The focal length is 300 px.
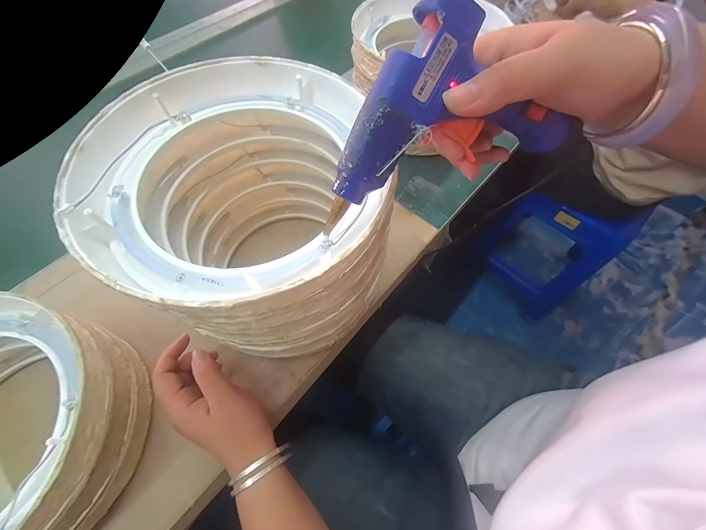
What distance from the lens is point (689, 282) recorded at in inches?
45.60

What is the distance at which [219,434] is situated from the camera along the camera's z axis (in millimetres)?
238

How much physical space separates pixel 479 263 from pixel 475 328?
9.87 inches

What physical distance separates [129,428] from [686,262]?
1.810 metres

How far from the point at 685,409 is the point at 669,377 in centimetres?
2.5

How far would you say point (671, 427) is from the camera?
15.5 cm

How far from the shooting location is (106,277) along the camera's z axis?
0.157 m

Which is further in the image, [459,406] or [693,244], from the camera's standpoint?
[693,244]

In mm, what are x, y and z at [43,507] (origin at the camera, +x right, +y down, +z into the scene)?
(-202, 158, 194)

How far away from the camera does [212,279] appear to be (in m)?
0.180

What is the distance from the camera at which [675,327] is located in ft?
3.573

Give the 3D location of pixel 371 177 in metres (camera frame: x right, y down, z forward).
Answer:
(0.010, -0.048, 0.161)

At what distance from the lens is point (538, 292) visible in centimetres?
100.4

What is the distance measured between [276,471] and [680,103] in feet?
1.209

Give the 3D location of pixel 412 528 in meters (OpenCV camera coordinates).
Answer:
(0.067, 0.294, 0.331)

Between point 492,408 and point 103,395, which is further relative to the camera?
point 492,408

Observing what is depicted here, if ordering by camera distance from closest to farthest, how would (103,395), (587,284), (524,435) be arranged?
1. (103,395)
2. (524,435)
3. (587,284)

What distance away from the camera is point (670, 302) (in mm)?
1129

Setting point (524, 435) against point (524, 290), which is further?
point (524, 290)

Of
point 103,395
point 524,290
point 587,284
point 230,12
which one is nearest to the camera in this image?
point 103,395

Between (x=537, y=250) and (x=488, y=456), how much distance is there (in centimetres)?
112.1

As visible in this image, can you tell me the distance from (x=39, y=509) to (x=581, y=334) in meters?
1.364

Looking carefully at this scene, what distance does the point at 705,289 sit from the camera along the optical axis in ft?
3.756
